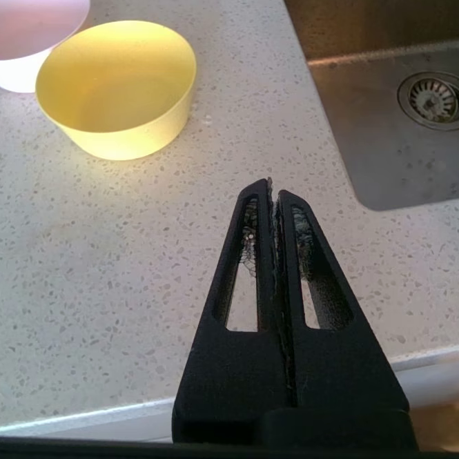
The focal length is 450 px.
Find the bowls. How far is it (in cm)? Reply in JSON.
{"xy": [114, 87], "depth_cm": 38.6}
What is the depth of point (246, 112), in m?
0.38
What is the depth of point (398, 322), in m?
0.28
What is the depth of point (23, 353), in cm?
28.0
